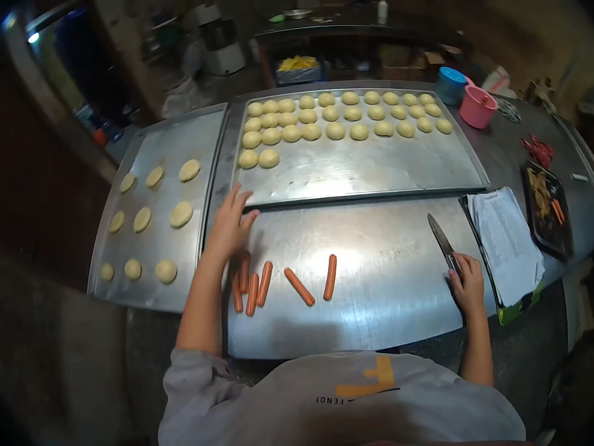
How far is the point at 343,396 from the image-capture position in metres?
0.201

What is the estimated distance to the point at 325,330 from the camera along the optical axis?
16.10 inches

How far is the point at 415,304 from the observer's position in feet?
1.318

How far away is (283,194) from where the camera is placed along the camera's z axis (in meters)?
0.555

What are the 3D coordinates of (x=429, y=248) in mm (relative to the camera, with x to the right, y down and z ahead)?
(294, 59, 445)

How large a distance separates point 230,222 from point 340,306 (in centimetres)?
26.3

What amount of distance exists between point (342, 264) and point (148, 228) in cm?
54.6

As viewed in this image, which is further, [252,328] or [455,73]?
[455,73]

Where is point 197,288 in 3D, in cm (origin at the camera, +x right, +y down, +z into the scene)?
(-16.4, 10.8, 34.1)

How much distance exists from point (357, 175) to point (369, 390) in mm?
476

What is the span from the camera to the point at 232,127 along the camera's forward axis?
75.3 centimetres

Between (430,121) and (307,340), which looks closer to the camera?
(307,340)

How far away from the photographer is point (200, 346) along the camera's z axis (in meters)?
0.320

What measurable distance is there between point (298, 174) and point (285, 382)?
0.470 meters

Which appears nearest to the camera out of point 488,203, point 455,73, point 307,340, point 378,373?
point 378,373

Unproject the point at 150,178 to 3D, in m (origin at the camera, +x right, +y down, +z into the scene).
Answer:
(-0.493, -0.145, 0.644)

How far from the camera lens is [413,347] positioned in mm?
1101

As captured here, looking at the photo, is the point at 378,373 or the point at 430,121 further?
the point at 430,121

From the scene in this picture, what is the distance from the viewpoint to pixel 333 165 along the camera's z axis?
0.579 meters

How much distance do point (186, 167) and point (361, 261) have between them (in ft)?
1.787

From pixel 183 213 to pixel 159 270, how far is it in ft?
0.534

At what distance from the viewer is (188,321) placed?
324 millimetres

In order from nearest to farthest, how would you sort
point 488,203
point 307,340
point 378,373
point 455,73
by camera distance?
point 378,373
point 307,340
point 488,203
point 455,73
